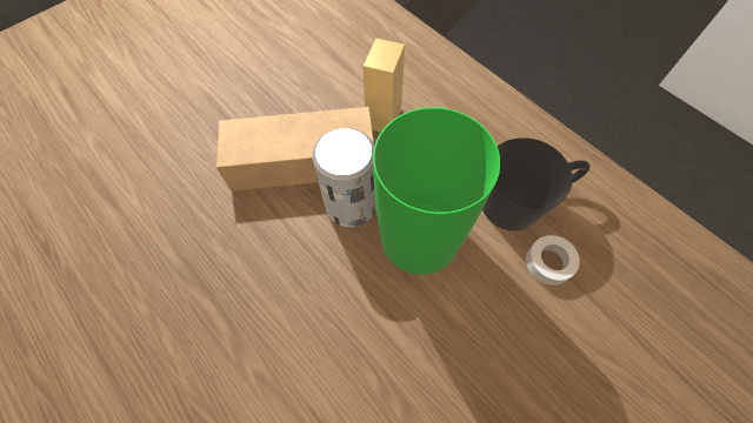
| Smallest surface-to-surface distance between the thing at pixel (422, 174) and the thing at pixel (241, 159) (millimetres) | 53 |
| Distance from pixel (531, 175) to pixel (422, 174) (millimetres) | 154 |
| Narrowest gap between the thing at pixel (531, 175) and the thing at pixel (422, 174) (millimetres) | 28 |
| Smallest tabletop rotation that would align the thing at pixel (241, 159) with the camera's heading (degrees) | 85 |
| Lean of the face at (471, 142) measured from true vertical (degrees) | 1 |
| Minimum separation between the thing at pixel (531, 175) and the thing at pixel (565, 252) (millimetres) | 19 |
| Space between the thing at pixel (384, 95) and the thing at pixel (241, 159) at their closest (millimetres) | 7 |
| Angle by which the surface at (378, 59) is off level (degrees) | 0 |
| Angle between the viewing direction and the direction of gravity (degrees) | 26 |
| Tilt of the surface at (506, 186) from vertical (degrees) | 90 |
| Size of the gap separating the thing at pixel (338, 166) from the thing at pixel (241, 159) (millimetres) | 5 |
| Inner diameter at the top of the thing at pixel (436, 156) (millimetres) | 106 |
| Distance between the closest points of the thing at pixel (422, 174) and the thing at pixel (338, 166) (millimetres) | 11 |
